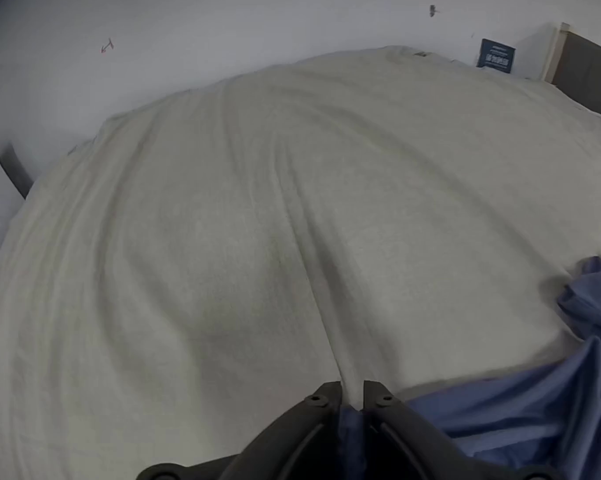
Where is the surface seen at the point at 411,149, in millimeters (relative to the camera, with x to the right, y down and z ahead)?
(107, -95, 227)

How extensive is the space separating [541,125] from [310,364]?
0.535 m

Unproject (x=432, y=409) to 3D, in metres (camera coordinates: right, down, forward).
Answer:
(0.064, 0.086, 0.094)

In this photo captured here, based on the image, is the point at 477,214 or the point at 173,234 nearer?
the point at 477,214

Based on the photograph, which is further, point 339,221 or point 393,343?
point 339,221

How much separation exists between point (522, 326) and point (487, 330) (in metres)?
0.030

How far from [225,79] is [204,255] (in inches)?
25.89

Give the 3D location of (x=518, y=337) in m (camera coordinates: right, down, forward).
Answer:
(0.133, 0.058, 0.105)

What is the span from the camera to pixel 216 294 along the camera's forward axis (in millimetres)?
156

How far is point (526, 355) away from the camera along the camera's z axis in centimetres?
9.7

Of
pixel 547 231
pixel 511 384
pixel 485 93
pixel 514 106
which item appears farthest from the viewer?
pixel 485 93

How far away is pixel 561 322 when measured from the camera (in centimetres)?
10.0

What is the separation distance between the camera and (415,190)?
7.42 inches

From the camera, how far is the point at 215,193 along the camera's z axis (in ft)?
0.732

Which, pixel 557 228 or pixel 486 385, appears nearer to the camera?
pixel 486 385

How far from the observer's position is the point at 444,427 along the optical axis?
0.287 ft

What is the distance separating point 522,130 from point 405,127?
0.717 feet

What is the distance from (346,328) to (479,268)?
0.101 meters

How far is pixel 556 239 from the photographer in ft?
0.461

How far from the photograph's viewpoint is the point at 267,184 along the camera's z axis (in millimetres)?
216

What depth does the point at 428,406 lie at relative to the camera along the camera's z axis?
95mm

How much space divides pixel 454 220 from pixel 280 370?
161mm

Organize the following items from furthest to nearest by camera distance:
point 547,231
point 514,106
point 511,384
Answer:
point 514,106
point 547,231
point 511,384
